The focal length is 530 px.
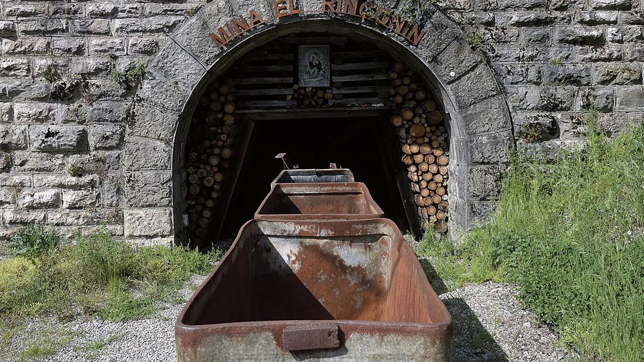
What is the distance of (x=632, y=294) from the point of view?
3.17 metres

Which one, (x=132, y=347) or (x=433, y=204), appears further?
(x=433, y=204)

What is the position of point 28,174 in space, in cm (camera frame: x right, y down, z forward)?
(-293, -6, 527)

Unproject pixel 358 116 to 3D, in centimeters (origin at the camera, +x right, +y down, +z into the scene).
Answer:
(46, -83, 677)

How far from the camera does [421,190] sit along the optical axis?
6.23 m

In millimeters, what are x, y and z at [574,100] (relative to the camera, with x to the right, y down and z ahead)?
(2542, -811, 5408)

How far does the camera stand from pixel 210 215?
6384mm

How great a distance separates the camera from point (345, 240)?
3.02m

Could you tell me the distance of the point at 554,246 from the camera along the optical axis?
4167 mm

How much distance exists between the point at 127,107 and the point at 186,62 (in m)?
0.76

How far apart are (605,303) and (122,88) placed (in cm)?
450

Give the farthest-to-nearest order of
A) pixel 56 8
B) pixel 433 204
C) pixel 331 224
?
pixel 433 204, pixel 56 8, pixel 331 224

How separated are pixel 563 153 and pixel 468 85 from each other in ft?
3.90

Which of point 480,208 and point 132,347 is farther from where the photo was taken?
point 480,208

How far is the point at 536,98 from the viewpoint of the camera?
212 inches

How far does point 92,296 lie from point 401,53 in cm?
377

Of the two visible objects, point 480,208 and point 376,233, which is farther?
point 480,208

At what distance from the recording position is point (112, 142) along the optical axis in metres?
5.27

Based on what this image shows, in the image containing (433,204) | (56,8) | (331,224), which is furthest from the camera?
(433,204)

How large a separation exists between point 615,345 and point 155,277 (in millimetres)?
3607

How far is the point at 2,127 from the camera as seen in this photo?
17.1 ft

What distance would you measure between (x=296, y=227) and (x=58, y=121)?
3.42 meters

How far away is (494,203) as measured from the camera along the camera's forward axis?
538 centimetres
